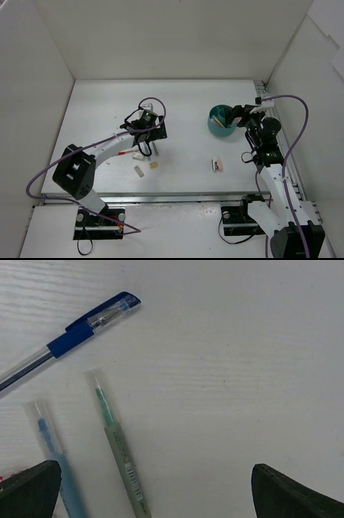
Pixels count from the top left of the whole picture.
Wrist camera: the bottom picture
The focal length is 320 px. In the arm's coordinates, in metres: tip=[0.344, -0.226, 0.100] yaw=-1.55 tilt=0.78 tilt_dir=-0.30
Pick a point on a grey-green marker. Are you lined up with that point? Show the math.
Grey-green marker: pixel (122, 459)
Where the gripper would land if lowered vertically: (126, 441)
Gap right in the picture: about -0.003 m
Gap up in the picture: about -0.013 m
Picture right, in the arm's axes = (cos(yaw), sin(yaw)) = (cos(-1.55), sin(-1.55)) = (0.021, -1.000)
Picture up, in the arm's axes = (-sin(yaw), cos(yaw)) = (1.000, 0.021)
Move = gap right * picture right + gap up * picture up = -0.003 * (0.021, -1.000) + (-0.013) * (1.000, 0.021) = (-0.013, 0.003) m
New position = tip + move = (0.344, -0.226) + (-0.013, 0.003) = (0.331, -0.223) m
Distance to move = sqrt((-0.013)^2 + 0.003^2) = 0.013 m
Lined up (within 0.02 m)? 0.013 < 0.02, so yes
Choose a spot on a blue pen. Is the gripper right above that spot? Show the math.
Blue pen: pixel (30, 366)
Where the gripper would land if lowered vertically: (126, 441)
Gap right in the picture: about -0.059 m
Gap up in the picture: about 0.049 m
Picture right, in the arm's axes = (cos(yaw), sin(yaw)) = (cos(-1.55), sin(-1.55)) = (0.021, -1.000)
Picture up, in the arm's axes = (-sin(yaw), cos(yaw)) = (1.000, 0.021)
Move = gap right * picture right + gap up * picture up = -0.059 * (0.021, -1.000) + 0.049 * (1.000, 0.021) = (0.048, 0.060) m
New position = tip + move = (0.344, -0.226) + (0.048, 0.060) = (0.392, -0.166) m
Distance to move = sqrt(0.048^2 + 0.060^2) = 0.077 m
Lined up (within 0.02 m)? 0.077 >= 0.02, so no
